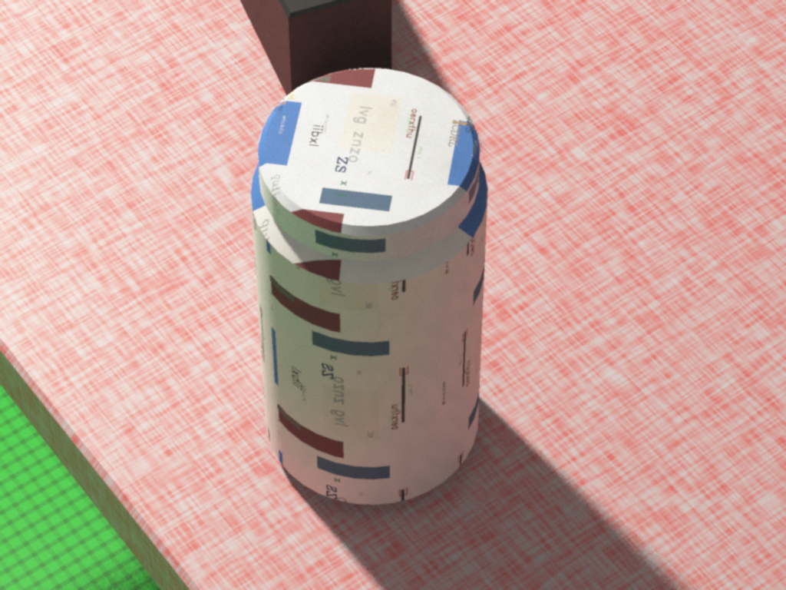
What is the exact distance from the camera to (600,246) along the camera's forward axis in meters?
0.91

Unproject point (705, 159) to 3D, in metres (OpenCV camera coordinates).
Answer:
(0.110, -0.048, 0.939)

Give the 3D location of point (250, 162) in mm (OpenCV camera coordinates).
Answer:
(-50, -47, 938)

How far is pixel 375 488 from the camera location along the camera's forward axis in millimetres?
835

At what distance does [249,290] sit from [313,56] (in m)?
0.09

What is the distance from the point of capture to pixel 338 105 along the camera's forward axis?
76.9 cm

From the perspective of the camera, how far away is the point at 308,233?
0.75 metres

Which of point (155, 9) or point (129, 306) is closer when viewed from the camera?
point (129, 306)

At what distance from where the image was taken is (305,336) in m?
0.78

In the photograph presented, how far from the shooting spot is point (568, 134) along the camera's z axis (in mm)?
946

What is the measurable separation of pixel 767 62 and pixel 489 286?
5.73 inches

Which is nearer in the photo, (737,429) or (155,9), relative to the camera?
(737,429)

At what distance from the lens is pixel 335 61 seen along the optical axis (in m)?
0.94

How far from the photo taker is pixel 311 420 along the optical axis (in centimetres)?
81.5

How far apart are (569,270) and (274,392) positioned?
134mm

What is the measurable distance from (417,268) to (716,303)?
0.18m

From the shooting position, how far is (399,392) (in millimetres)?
797

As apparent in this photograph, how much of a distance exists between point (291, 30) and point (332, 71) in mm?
30

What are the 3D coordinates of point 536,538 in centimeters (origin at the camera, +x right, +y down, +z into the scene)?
(4.5, 7.7, 84.1)

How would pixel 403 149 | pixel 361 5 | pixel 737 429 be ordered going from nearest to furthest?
pixel 403 149 → pixel 737 429 → pixel 361 5

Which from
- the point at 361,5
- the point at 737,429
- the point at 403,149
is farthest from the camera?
the point at 361,5

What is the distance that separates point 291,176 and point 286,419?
103mm

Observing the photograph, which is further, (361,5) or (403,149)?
(361,5)
